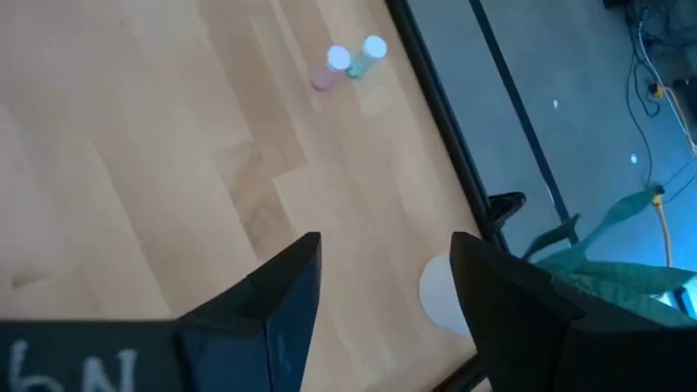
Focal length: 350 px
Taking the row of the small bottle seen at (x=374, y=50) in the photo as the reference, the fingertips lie below it.
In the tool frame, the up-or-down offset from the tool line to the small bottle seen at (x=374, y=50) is 69 millimeters up.
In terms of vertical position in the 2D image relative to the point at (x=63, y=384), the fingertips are further up.
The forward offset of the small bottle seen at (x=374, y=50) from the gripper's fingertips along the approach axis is 324 millimeters.
